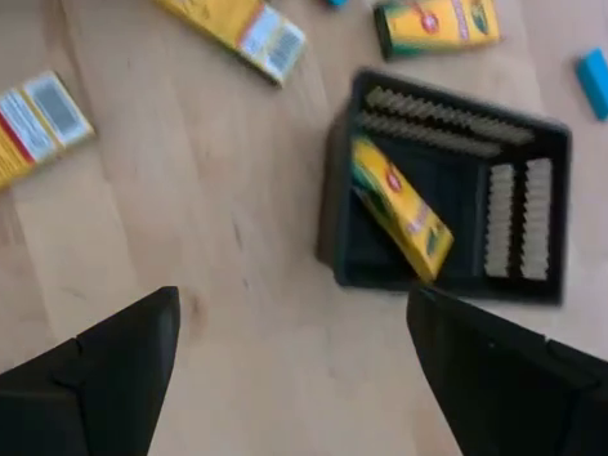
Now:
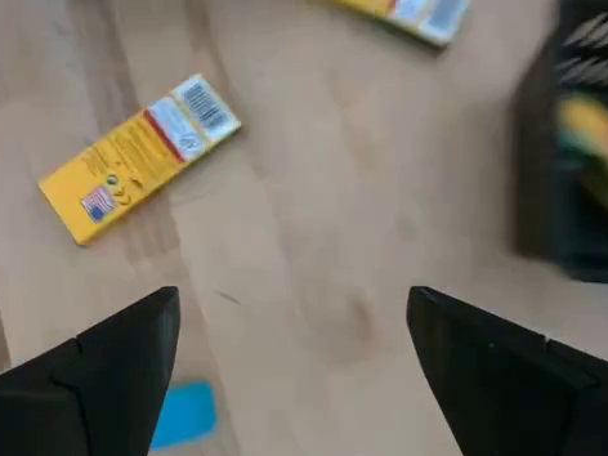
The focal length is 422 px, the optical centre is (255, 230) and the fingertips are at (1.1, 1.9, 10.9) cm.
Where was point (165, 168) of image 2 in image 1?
[12, 166]
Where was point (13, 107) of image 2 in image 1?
out of view
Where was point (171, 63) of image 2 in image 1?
[22, 54]
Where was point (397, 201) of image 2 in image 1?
[232, 210]
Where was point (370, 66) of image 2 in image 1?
[219, 89]
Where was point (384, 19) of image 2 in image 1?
[234, 51]
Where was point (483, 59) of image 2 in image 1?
[309, 99]
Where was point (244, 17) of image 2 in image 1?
[104, 20]
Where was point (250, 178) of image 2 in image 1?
[100, 181]
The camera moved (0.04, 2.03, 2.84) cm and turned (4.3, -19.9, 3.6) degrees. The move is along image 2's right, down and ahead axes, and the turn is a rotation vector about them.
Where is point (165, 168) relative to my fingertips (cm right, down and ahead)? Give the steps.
In image 1: (12, 166)
Lens distortion: small
With the camera's turn undone = (12, 166) rotated by (-4.3, 19.9, -3.6) degrees = (179, 213)
Disparity in y = 213 - 168 = 45 px
Pixels from centre = 213 - 230 = -17 px
Depth = (focal length * move down - pixels from centre * move ahead) / disparity = (422 * 2.03 - (-17) * 2.84) / 45 = (856.66 - (-48.28)) / 45 = 904.94 / 45 = 20.1 cm
Right of the camera = (x - centre x) * depth / focal length = (165 - 255) * 20.1 / 422 = -4.3 cm
Down from the camera = (y - centre y) * depth / focal length = (168 - 230) * 20.1 / 422 = -3.0 cm
From the fingertips = (right, down, depth) - fingertips = (-4.3, -3.0, 20.1) - (1.1, 1.9, 10.9) = (-5.4, -4.9, 9.2) cm
Would the fingertips close on that exact spot? no
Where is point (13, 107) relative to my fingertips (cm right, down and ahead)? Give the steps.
In image 1: out of view, so can't triangulate
Estimated depth: about 21.9 cm
Right of the camera: about -12.8 cm
Down from the camera: about -6.5 cm
From the fingertips = (right, down, depth) - fingertips = (-12.8, -6.5, 21.9) - (1.1, 1.9, 10.9) = (-13.9, -8.4, 11.0) cm
Would the fingertips close on that exact spot? no
